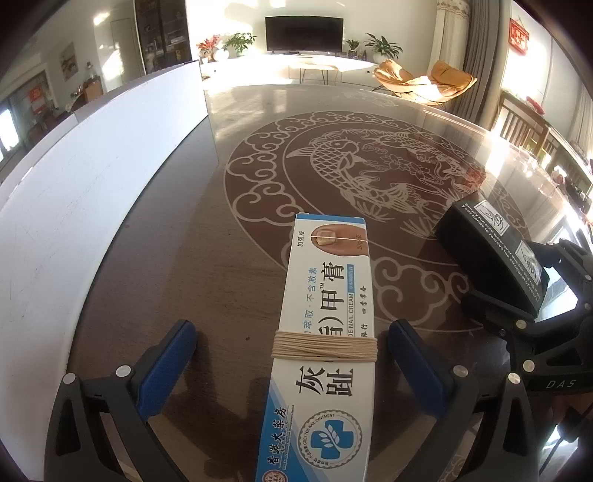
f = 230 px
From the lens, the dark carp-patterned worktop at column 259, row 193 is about 16.6 cm away.
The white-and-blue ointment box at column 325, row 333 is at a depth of 8.4 cm.
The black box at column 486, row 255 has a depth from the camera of 10.4 cm.
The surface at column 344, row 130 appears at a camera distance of 23.4 cm.
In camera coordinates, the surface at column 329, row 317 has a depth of 8.8 cm.
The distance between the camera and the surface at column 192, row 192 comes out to 17.2 cm.
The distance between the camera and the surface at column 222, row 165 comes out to 19.3 cm.
